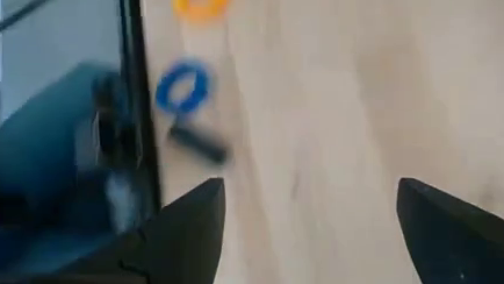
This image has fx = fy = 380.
Operator: With respect to the picture, does the black clip near (x=195, y=142) head down or up to reach the blue coil near (x=184, y=89)?
Robot: up
Operator: Judging by the photo, are the gripper fingertips left of the black clip near (x=195, y=142) or right of it?
Robot: right
Operator: Tell me if the blue coil near (x=184, y=89) is on the right or left side of the gripper as shown in the photo.
Robot: left
Operator: Is 40 cm forward too short, in the sense that the gripper's fingertips would stop short of the blue coil near (x=184, y=89)?
Robot: no
